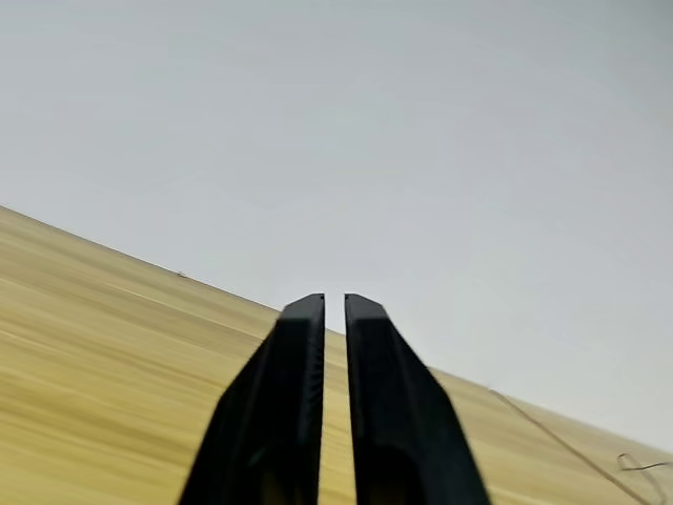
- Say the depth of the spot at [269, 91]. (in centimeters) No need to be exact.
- Around 52 cm.
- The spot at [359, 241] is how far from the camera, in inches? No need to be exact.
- Around 23 in.
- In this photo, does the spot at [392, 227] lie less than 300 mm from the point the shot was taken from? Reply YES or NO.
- NO.
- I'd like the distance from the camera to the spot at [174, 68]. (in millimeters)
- Looks like 502 mm.
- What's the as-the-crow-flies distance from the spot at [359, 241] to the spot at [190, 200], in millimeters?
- About 302 mm.
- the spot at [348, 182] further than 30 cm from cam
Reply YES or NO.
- YES.
